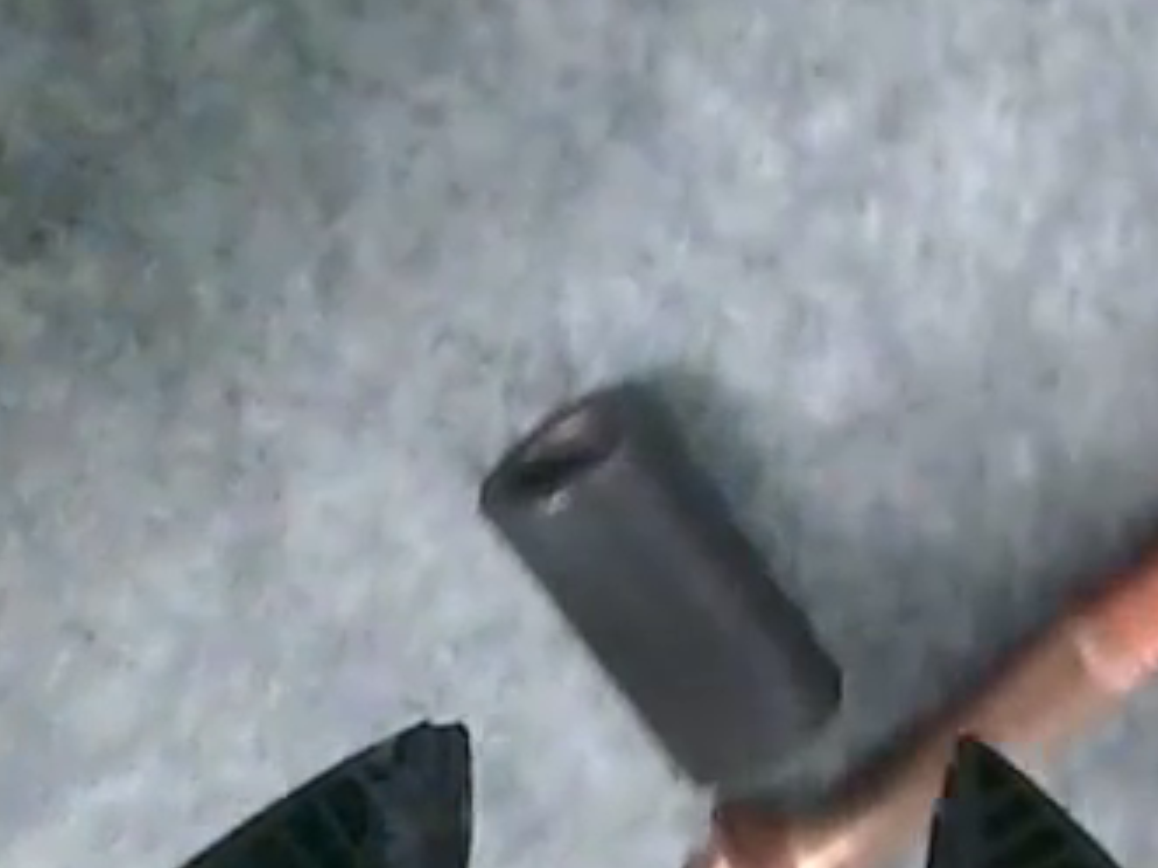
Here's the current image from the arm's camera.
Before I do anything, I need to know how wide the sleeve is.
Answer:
1.8 centimeters
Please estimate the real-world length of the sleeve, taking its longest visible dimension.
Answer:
3.8 centimeters
